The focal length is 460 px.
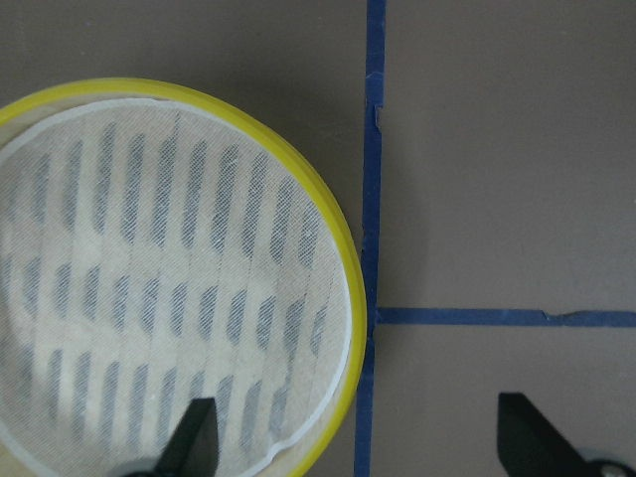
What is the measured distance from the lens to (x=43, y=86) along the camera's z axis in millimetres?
234

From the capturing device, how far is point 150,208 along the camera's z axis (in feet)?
0.79

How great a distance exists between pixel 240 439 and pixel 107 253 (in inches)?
4.98

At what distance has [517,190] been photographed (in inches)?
9.43

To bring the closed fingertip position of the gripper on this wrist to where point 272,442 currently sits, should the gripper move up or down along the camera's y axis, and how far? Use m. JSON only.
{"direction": "down", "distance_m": 0.057}

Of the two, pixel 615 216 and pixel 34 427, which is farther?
pixel 34 427

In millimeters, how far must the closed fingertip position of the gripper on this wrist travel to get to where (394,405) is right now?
109

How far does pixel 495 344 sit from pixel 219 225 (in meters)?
0.16

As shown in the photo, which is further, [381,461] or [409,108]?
[381,461]

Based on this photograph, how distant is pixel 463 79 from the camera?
23.1 cm

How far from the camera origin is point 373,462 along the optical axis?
0.869 feet

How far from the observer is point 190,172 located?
23.8 cm

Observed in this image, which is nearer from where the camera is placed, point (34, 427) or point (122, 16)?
point (122, 16)

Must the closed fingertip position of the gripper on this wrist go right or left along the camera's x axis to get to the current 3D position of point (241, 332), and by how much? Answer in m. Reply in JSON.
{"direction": "left", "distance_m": 0.054}

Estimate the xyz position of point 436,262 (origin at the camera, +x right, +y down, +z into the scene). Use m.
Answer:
(0.063, 0.012, 0.246)

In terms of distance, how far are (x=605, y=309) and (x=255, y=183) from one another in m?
0.20

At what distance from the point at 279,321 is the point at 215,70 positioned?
0.13 m

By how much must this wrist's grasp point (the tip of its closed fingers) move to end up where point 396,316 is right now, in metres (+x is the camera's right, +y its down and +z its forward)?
(0.029, -0.016, 0.090)

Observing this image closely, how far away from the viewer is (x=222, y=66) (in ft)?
0.76

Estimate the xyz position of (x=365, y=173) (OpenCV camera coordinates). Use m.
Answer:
(0.024, -0.035, 0.239)

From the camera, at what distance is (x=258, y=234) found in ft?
0.79

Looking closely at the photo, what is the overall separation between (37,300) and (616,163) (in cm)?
31.5

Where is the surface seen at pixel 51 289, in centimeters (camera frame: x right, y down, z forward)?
(-14.5, 2.7, 24.9)

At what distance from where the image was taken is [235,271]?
0.802ft

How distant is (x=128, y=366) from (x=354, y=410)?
0.420ft
